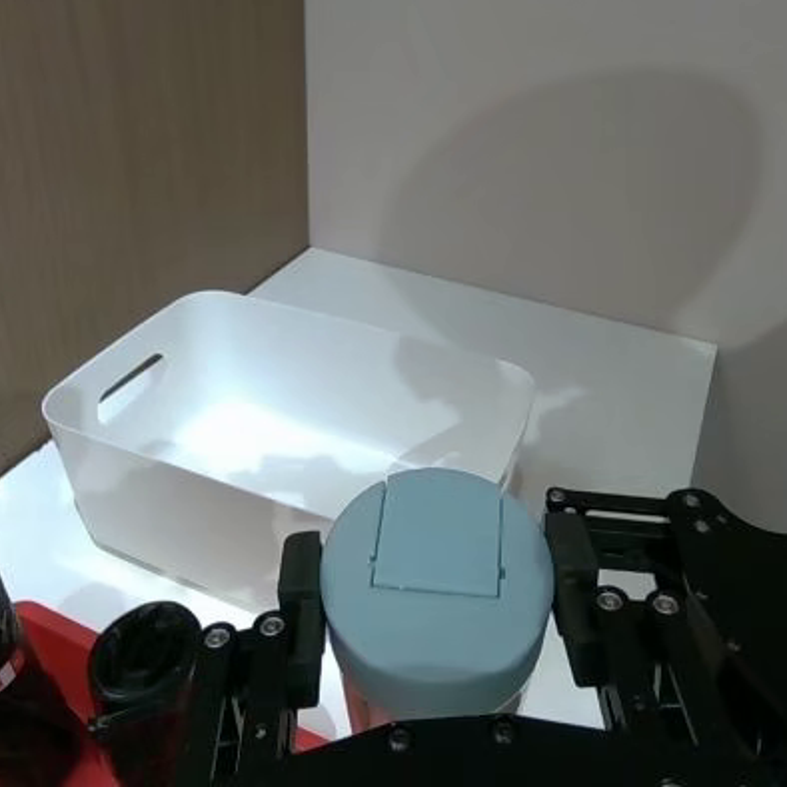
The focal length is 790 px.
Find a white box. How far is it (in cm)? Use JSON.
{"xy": [228, 426], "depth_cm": 65.1}
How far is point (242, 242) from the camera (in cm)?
82.6
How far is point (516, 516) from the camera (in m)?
0.173
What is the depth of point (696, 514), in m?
0.237
